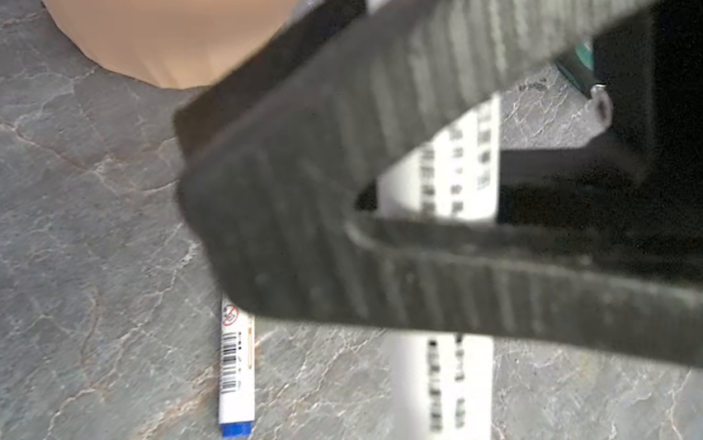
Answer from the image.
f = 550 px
> the depth at the point at (129, 158) (inches)? Digits only.
10.8
> How much distance separates the camera from the point at (74, 249) (inches)? Digits only.
10.1
> Distance from the point at (104, 262) to the point at (129, 158) (inches)? Digits only.
1.9
> Is the point at (21, 143) less than 5 in from the camera? Write 1 for yes and 0 for no.
0
